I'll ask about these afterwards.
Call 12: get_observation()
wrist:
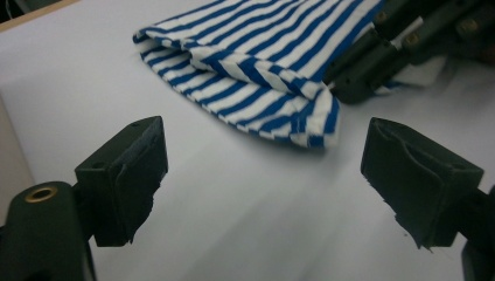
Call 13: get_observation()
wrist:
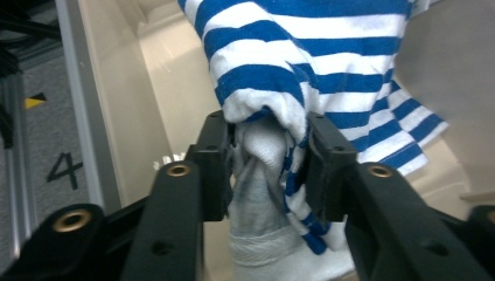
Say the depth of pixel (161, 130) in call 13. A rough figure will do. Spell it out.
one hundred seventy-seven millimetres
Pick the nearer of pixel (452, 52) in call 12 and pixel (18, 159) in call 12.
pixel (452, 52) in call 12
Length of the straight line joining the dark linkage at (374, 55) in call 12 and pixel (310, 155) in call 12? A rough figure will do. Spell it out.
seventy millimetres
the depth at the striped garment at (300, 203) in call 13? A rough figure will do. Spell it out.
ninety-four millimetres
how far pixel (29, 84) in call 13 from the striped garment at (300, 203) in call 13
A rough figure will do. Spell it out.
one thousand three hundred seventy-four millimetres
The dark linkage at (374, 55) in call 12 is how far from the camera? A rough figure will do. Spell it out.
one hundred fifty millimetres
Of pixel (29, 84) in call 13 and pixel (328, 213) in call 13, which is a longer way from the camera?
pixel (29, 84) in call 13
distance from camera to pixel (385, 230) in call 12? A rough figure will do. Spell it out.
one hundred seventeen millimetres
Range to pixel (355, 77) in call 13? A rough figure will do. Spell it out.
one hundred thirty-two millimetres
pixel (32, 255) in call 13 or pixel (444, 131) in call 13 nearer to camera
pixel (32, 255) in call 13
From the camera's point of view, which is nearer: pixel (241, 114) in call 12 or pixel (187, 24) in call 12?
pixel (241, 114) in call 12
